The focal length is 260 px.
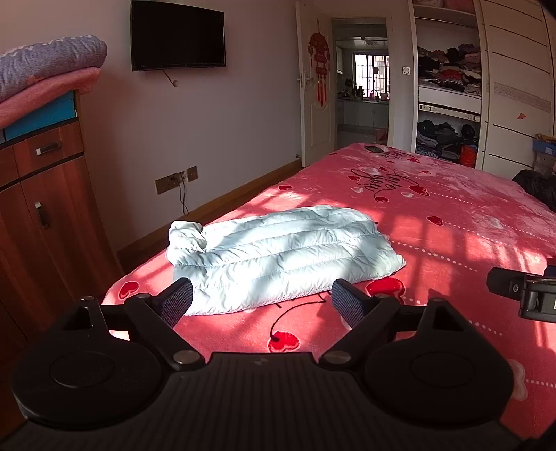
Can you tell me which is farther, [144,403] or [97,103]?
[97,103]

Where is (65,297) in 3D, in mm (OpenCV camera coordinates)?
(-751, 294, 737)

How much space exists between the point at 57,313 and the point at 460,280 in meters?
1.241

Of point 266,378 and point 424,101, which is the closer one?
point 266,378

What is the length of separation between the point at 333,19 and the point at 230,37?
1.764 meters

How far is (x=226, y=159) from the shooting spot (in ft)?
5.868

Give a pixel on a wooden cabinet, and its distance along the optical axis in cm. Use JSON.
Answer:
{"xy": [45, 215], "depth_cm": 63.6}

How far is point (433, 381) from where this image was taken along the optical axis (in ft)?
0.141

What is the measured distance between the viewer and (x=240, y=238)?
1.493 ft

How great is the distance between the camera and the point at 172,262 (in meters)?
0.404

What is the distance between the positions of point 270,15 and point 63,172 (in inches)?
78.92

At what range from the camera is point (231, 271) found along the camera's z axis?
39.0cm

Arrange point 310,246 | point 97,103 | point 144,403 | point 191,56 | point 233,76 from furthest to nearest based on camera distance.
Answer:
point 233,76
point 191,56
point 97,103
point 310,246
point 144,403

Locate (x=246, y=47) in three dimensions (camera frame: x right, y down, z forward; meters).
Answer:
(-0.126, -1.268, 1.604)

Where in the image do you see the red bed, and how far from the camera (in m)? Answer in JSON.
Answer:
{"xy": [451, 215], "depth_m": 0.619}

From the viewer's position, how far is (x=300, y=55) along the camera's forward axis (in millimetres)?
2104

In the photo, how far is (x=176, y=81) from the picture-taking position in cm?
126.5

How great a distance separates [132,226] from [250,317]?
1159 millimetres

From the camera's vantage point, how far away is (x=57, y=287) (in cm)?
70.5
